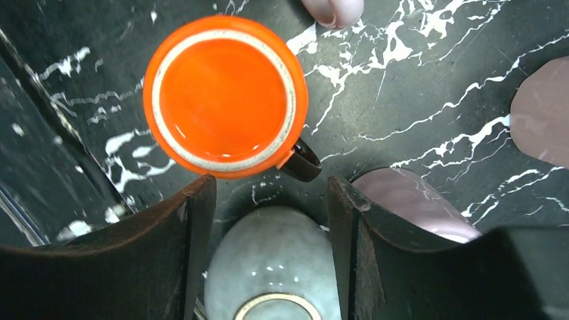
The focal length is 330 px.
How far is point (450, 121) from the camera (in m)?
0.257
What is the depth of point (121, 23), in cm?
22.6
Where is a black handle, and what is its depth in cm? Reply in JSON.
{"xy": [303, 167], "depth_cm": 19.3}
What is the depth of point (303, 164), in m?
0.191
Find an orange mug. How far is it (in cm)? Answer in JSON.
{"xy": [225, 90], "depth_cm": 15.9}
